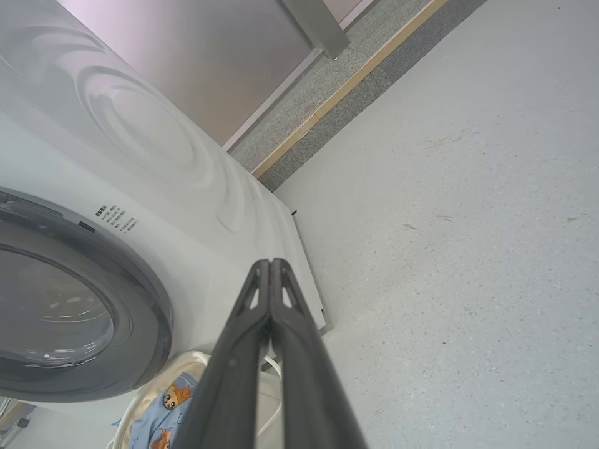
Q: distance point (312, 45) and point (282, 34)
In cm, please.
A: 12.9 centimeters
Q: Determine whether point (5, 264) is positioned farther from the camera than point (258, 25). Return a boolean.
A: False
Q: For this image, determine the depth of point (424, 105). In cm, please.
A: It's roughly 87.7 centimeters from the lens.
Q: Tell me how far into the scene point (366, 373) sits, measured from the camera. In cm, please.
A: About 55.0 centimeters.
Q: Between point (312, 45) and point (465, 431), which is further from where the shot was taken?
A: point (312, 45)
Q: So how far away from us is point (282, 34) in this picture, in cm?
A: Maybe 119.7 centimeters.
